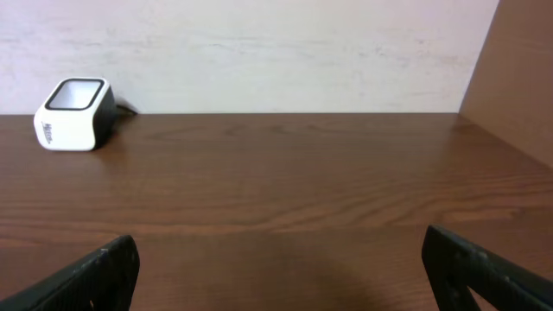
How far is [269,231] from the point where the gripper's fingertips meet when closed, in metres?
0.230

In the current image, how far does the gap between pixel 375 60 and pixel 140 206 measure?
507 millimetres

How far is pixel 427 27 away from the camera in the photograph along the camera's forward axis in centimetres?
54.9

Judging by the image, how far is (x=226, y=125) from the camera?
54.8 cm

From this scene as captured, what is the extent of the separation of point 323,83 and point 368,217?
0.331 meters

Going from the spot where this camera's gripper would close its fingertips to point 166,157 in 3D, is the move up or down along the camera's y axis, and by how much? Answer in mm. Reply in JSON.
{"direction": "up", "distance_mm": 30}

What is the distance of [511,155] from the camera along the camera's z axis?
0.498 metres

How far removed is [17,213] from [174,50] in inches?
13.83

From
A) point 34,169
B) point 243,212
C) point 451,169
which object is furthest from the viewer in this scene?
point 451,169

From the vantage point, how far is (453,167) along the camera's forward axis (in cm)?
45.4

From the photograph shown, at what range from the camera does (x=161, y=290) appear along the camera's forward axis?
25.1 cm

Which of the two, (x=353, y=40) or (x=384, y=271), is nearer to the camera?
(x=384, y=271)

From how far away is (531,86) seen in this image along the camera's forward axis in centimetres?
48.7

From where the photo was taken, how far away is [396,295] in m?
0.256

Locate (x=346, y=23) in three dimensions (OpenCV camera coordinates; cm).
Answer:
(13.7, -24.9, 53.1)

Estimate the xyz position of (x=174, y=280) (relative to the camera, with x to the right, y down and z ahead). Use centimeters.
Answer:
(-9.2, 11.8, 26.0)

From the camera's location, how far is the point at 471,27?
556mm

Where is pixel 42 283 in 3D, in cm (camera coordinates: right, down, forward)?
(-5.1, 2.9, 6.2)

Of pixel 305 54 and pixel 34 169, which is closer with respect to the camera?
pixel 34 169

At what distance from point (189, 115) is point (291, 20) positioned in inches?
10.79

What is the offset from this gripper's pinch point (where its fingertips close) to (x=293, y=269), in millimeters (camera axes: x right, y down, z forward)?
(19, 79, 181)

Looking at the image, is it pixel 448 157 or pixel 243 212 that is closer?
pixel 243 212

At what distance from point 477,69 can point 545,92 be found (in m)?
0.152

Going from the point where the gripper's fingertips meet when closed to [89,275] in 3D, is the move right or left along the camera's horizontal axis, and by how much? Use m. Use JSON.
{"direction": "left", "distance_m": 0.046}

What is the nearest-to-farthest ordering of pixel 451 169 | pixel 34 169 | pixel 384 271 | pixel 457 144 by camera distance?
pixel 384 271 → pixel 34 169 → pixel 451 169 → pixel 457 144

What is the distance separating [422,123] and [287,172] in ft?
1.168

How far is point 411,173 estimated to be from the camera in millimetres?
434
